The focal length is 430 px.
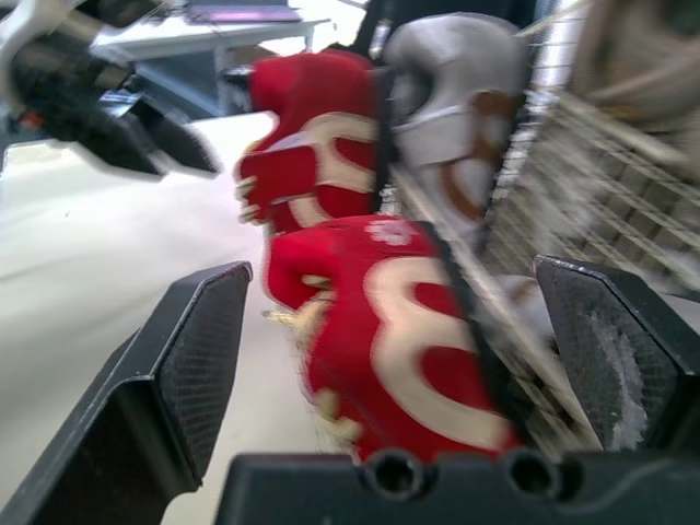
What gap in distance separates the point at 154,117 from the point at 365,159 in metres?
0.159

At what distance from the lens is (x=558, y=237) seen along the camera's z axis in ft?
0.702

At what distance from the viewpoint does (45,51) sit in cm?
24.4

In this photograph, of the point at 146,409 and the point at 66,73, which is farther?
the point at 66,73

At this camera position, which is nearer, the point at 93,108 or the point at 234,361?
the point at 234,361

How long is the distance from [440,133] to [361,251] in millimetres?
85

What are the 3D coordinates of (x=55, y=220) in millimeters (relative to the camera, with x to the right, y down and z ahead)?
(-288, -42, 411)

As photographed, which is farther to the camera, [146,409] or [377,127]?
[377,127]

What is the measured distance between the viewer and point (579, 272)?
85mm

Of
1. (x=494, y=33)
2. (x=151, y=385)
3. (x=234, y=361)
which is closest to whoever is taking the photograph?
(x=151, y=385)

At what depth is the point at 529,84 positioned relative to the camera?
0.681ft

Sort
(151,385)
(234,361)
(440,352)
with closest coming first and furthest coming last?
(151,385)
(234,361)
(440,352)

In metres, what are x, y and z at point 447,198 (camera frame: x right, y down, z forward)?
(0.050, -0.034, 0.223)

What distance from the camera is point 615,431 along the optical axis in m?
0.072

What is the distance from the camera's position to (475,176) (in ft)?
0.734

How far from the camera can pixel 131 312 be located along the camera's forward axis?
1.072ft

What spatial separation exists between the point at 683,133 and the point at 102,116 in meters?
0.285

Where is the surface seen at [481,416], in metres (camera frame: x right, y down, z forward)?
(0.039, 0.046, 0.127)

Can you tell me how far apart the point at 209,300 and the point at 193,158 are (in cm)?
25.1

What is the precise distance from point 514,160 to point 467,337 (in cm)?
14.0

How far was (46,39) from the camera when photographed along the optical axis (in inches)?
9.65

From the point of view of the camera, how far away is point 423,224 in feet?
0.580

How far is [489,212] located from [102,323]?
28.5 centimetres
